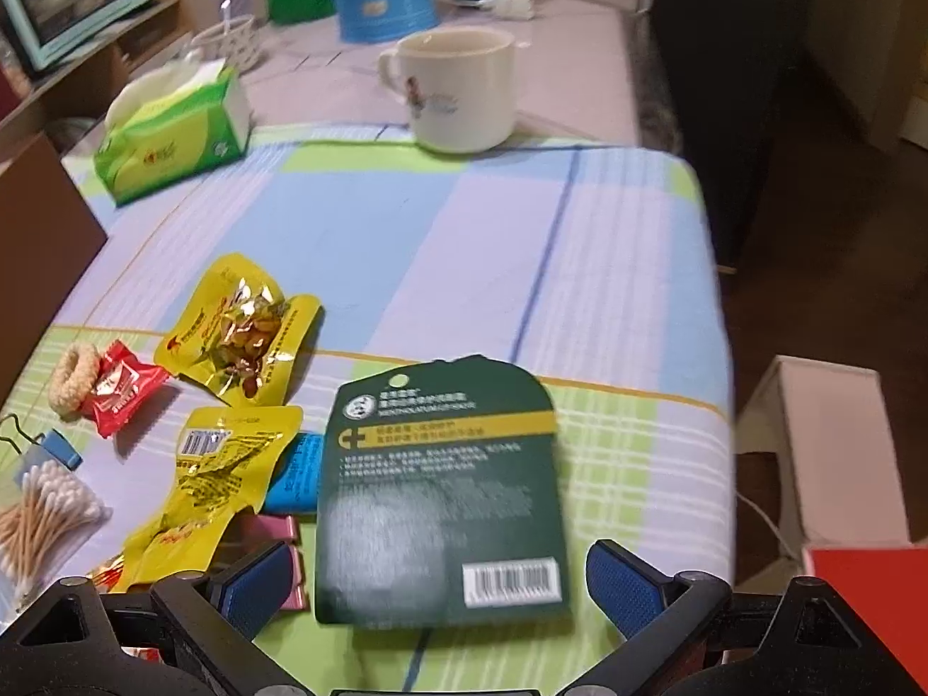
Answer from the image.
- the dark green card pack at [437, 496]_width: 3.6 in
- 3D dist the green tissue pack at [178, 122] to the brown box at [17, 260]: 6.9 in
